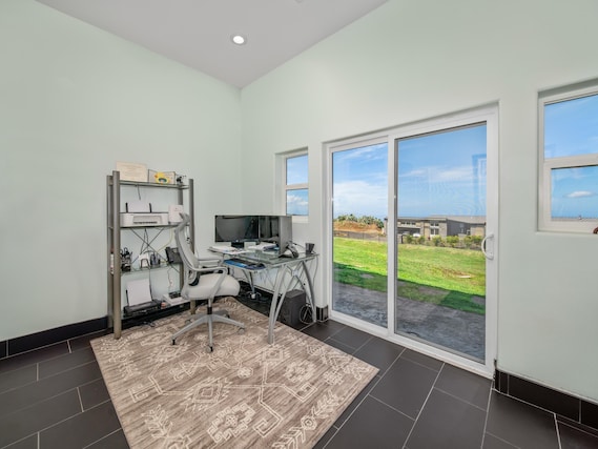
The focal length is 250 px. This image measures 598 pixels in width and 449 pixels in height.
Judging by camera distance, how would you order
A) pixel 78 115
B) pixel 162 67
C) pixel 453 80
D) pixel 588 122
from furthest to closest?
pixel 162 67 → pixel 78 115 → pixel 453 80 → pixel 588 122

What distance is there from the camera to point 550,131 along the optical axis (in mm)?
1826

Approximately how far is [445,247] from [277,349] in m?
1.82

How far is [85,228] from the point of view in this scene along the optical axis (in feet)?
8.36

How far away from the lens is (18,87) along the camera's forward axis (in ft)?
7.03

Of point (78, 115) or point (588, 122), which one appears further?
point (78, 115)

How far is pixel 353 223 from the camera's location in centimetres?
294

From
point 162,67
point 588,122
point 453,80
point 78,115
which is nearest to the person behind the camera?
point 588,122

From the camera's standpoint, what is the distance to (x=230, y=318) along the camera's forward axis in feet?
9.89

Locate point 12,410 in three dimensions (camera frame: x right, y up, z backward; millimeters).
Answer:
(-1923, -1245, -1546)

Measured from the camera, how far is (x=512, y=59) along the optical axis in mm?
1845

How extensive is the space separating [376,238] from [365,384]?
1385 millimetres

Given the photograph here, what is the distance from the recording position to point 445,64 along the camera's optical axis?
84.1 inches

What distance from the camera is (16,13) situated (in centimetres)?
212

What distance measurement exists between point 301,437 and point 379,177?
91.2 inches

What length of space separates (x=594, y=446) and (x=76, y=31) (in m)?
5.22

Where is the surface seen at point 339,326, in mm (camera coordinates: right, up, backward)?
(461, -1177, -2897)

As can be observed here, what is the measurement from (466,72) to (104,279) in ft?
13.1

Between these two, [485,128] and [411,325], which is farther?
[411,325]

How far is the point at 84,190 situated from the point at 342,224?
9.48 ft

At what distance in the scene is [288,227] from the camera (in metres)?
3.14

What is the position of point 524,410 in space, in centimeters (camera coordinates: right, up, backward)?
(150, -125, -176)

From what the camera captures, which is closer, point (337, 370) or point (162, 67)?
point (337, 370)
